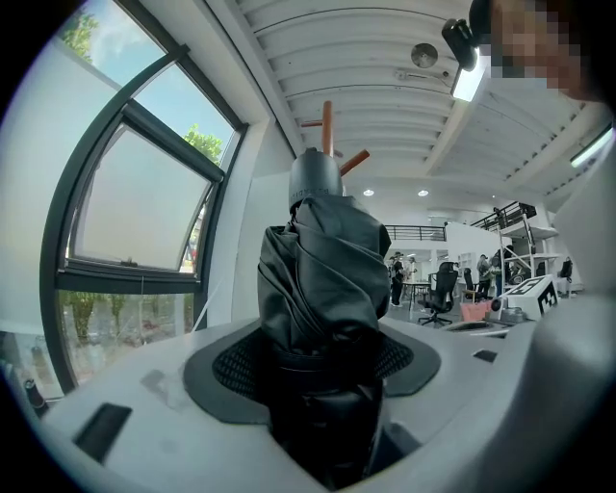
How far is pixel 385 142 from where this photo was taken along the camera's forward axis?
1556 millimetres

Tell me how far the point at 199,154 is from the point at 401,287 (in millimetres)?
5231

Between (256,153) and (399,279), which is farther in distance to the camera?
(399,279)

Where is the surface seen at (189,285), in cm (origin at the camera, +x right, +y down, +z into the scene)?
(-79.0, 26.3, 77.4)

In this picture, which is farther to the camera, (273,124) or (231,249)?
(273,124)

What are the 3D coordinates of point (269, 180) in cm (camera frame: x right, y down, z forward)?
(-26.5, -43.3, 90.2)

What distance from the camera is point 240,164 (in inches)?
40.35

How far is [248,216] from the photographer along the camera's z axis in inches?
35.09

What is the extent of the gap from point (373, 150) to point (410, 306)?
12.039 ft

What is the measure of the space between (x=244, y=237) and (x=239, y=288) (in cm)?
31.7

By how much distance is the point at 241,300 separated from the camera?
79.0 cm

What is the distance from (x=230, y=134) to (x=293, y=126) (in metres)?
0.690

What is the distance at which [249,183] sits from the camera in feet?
3.093

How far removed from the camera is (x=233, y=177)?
1.010m

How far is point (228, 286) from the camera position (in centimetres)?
82.4

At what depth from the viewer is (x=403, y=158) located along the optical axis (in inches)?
68.86

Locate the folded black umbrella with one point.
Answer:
(322, 270)
